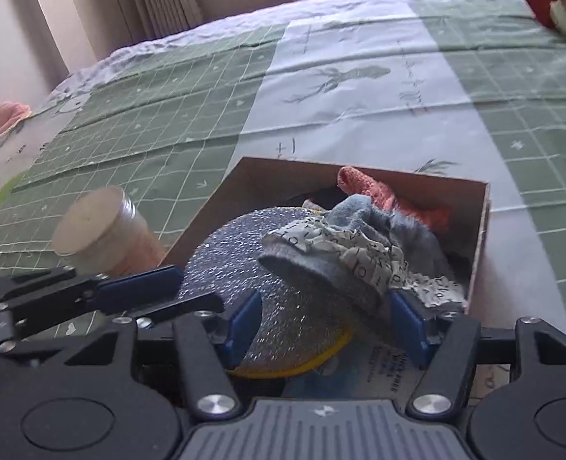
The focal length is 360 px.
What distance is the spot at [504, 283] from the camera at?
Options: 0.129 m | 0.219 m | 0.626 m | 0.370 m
0.219 m
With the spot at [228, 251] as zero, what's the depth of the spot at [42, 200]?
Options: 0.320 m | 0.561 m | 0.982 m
0.320 m
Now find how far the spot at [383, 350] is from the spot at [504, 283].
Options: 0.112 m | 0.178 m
0.112 m
